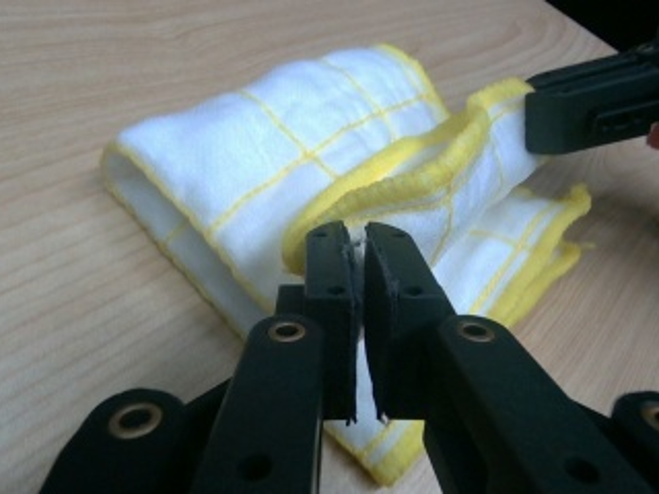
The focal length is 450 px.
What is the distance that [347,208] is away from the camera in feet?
0.346

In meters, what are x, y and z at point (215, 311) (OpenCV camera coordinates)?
(-0.034, 0.019, 0.130)

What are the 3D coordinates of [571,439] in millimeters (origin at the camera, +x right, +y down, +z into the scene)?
(27, 21, 50)

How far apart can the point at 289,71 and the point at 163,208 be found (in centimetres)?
7.0

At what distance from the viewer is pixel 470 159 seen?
0.132 meters

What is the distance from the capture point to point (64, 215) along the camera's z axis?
131 mm

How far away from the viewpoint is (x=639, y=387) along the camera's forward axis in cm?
16.8

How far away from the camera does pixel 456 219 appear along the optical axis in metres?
0.123

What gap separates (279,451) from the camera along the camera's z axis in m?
0.050

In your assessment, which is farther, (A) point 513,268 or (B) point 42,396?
(A) point 513,268

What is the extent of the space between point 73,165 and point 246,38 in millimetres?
117

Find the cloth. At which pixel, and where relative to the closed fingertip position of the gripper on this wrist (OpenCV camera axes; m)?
[289, 155], offset (-0.019, -0.035, 0.026)

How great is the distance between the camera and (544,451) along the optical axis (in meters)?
0.048

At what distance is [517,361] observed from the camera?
0.208 ft

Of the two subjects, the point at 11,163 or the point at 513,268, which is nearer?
the point at 11,163

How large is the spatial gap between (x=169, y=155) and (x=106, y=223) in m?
0.033

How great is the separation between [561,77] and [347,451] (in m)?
0.144

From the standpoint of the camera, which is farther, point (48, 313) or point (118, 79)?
point (118, 79)
